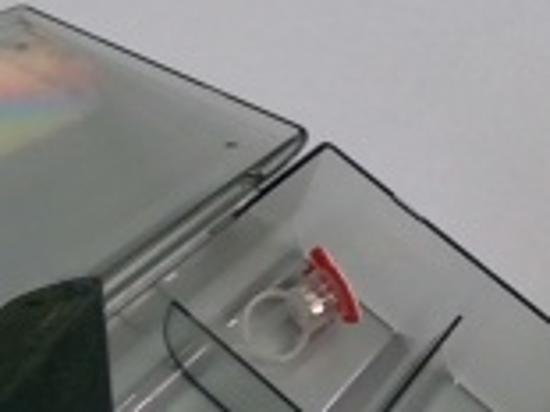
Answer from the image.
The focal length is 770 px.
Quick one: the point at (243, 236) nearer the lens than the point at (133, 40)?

Yes

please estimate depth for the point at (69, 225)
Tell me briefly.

The point at (69, 225) sits 0.234 m from the camera.

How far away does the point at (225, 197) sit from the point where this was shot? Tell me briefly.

The distance from the camera to the point at (225, 197) is 0.198 m.

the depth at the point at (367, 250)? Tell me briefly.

The depth of the point at (367, 250) is 0.230 m.

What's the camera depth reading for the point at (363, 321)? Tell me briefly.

From where the picture was taken, the point at (363, 321) is about 0.239 m away.

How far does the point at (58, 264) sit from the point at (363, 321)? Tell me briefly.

The point at (363, 321) and the point at (58, 264) sit about 0.093 m from each other.

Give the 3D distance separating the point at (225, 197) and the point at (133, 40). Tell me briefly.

From the point at (225, 197) to the point at (133, 40) it is 0.120 m.

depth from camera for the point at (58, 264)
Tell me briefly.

Seen from the camera, the point at (58, 264) lies at a depth of 0.225 m.

